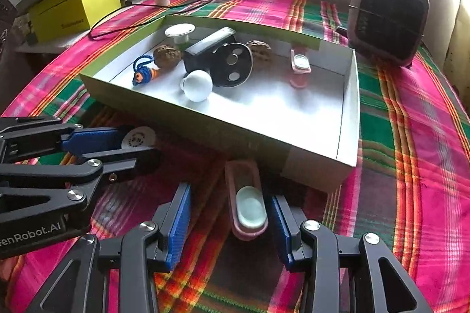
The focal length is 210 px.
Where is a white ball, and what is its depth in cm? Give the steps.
Position in the image: (197, 86)
Edges: (191, 72), (204, 100)
Size in the image = √((204 - 191)² + (100 - 72)²) = 31 px
Real size ≈ 2.5 cm
Depth = focal length × real size / size in the image = 210 × 2.5 / 31 = 16.9 cm
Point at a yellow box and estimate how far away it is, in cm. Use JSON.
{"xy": [72, 9], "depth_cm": 32.4}
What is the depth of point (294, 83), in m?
0.184
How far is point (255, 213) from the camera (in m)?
0.096
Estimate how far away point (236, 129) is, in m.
0.113
